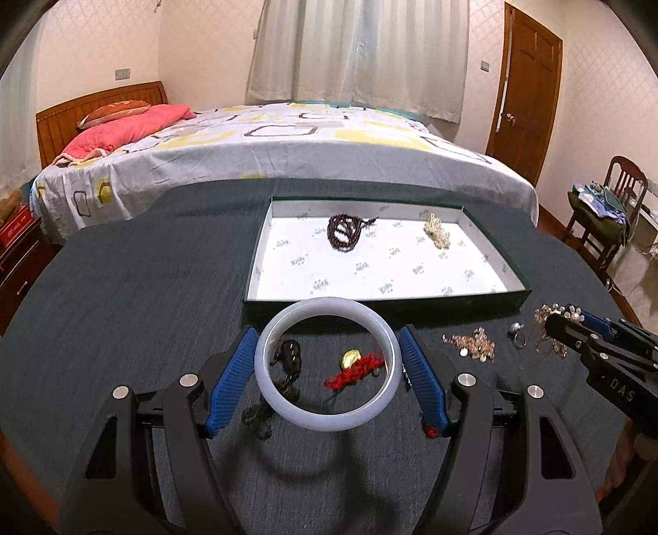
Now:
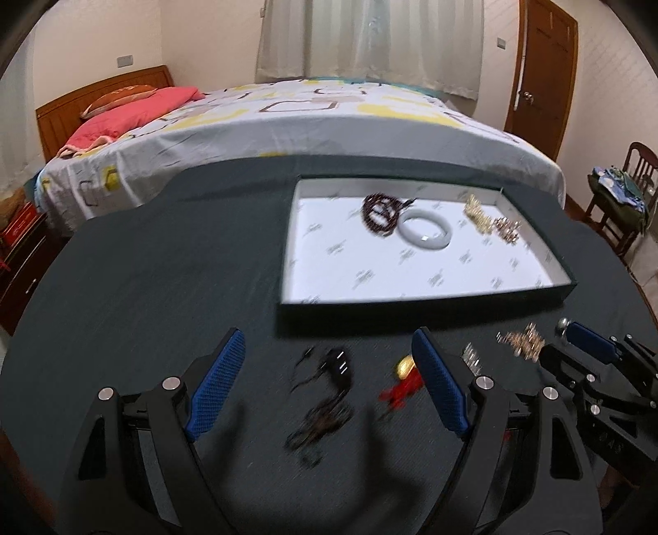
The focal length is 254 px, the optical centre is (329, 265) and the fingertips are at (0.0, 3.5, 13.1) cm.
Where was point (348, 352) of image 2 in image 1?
[299, 344]
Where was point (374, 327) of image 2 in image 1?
[325, 325]
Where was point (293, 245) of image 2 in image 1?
[262, 258]
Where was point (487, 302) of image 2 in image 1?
[435, 307]
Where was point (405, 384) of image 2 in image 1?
[346, 374]
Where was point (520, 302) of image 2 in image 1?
[469, 308]
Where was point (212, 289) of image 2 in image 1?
[191, 293]
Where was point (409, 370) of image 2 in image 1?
[351, 363]
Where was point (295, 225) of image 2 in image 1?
[266, 240]
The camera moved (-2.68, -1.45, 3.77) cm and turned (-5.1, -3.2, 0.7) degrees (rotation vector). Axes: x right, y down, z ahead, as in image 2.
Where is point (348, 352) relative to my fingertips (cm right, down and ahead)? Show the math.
In image 1: (299, 344)
Lens distortion: too large to triangulate
Depth ≈ 18.6 cm
Right of the camera ≈ 1.5 cm
Down from the camera ≈ 6.6 cm
Offset = (right, down, depth) − fingertips = (1.5, 6.6, 18.6) − (0.0, 3.5, 13.1) = (1.5, 3.1, 5.5) cm
Would closing now pinch that exact spot? no
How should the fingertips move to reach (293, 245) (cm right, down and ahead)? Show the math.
In image 1: (262, 258)
Lens distortion: too large to triangulate
Depth ≈ 25.9 cm
Right of the camera = (x − centre x) × depth / focal length = (293 − 329) × 25.9 / 254 = -3.7 cm
Down from the camera = (y − centre y) × depth / focal length = (245 − 265) × 25.9 / 254 = -2.0 cm
Offset = (right, down, depth) − fingertips = (-3.7, -2.0, 25.9) − (0.0, 3.5, 13.1) = (-3.7, -5.5, 12.8) cm
Would closing now pinch that exact spot? no
